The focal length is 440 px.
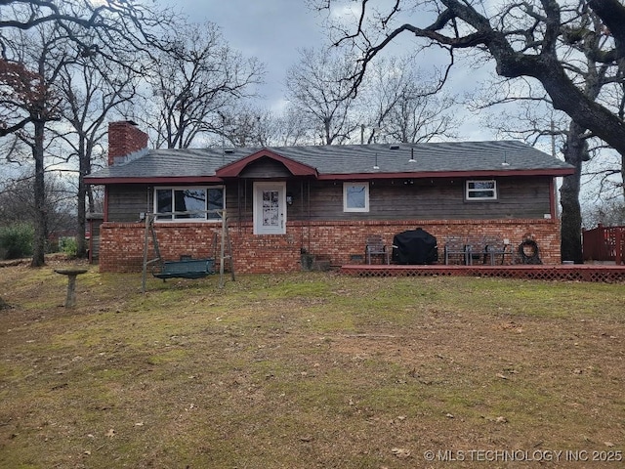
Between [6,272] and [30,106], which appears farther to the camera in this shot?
[6,272]

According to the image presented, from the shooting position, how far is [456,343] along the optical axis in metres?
5.38

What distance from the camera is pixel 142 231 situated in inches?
564

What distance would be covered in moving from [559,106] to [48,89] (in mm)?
9941

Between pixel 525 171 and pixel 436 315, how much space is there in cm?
846

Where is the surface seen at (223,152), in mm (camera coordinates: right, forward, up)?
(-3447, 17062, 3146)

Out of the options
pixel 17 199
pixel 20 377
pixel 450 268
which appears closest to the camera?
pixel 20 377

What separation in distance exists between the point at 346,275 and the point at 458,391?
824 centimetres

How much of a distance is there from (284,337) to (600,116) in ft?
13.9

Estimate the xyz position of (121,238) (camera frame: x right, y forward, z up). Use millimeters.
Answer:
(-6219, 14406, -143)

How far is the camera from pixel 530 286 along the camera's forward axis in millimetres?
9852

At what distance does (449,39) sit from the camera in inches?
229

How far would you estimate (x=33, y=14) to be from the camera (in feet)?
29.0

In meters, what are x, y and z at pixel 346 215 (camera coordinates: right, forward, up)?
(1.09, 14.37, 0.62)

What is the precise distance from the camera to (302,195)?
14.1 meters

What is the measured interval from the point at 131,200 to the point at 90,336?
30.6 feet

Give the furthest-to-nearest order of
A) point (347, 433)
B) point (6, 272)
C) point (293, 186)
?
point (6, 272) → point (293, 186) → point (347, 433)

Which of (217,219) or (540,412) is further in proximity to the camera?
(217,219)

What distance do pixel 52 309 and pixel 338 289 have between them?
578 cm

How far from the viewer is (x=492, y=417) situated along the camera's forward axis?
3.38 meters

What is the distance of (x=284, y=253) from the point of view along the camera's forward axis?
1337 cm

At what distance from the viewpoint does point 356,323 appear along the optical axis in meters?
6.52

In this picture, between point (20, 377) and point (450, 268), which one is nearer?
point (20, 377)
